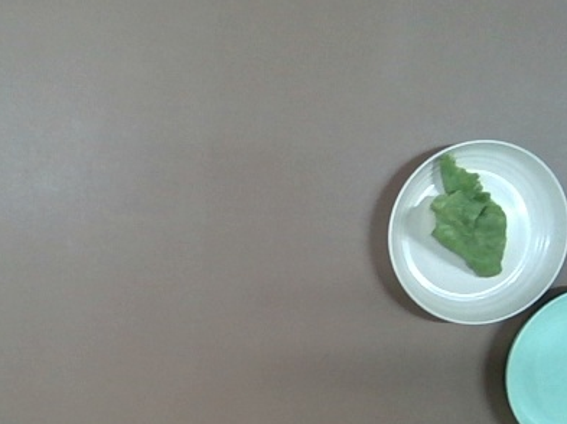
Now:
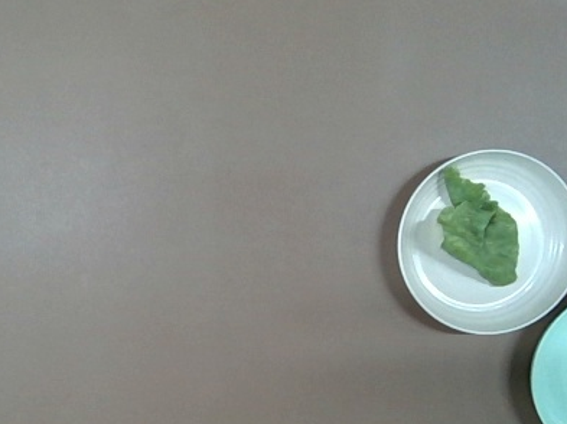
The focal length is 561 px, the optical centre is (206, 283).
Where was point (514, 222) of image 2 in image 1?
[504, 215]
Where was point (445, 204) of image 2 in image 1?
[438, 191]
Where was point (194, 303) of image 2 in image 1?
[180, 275]
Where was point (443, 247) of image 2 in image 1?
[434, 234]
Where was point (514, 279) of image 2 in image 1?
[499, 271]
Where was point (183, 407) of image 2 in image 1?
[163, 379]
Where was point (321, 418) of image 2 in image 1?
[299, 398]
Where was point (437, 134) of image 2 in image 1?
[436, 121]
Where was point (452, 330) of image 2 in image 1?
[435, 319]
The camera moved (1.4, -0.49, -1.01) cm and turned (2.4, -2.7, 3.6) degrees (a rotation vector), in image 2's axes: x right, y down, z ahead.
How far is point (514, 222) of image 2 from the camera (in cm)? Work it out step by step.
In image 1: (504, 215)
Lens distortion: small
Corrected for the turn = (504, 215) rotated by (-2.4, 2.7, -3.6) degrees = (533, 217)
Disparity in x = 533 - 514 = 19 px
Pixels from centre = 533 - 206 = 327 px
Depth = (focal length * move right - pixels from centre * move ahead) / disparity = (561 * 1.4 - 327 * (-1.01)) / 19 = (785.4 - (-330.27)) / 19 = 1115.67 / 19 = 58.7 cm
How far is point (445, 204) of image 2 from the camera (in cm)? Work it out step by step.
In image 1: (438, 191)
Lens distortion: small
Corrected for the turn = (438, 191) rotated by (-2.4, 2.7, -3.6) degrees = (462, 198)
Disparity in x = 462 - 445 = 17 px
Pixels from centre = 462 - 206 = 256 px
Depth = (focal length * move right - pixels from centre * move ahead) / disparity = (561 * 1.4 - 256 * (-1.01)) / 17 = (785.4 - (-258.56)) / 17 = 1043.96 / 17 = 61.4 cm
